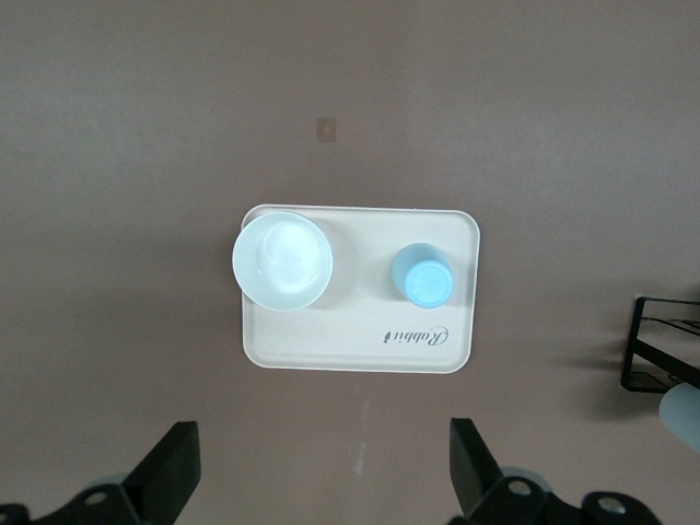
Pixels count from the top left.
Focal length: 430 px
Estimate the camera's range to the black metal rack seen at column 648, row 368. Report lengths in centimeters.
58.1
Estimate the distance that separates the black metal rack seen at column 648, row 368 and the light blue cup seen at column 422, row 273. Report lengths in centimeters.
37.2
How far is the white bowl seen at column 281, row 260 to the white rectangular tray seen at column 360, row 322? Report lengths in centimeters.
13.4
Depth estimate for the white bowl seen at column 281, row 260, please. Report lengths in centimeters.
54.4
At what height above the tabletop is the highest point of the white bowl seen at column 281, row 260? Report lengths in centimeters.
5.6
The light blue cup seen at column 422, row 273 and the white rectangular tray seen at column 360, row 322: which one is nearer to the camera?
light blue cup
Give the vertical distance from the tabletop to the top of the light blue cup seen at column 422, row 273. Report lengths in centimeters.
9.1
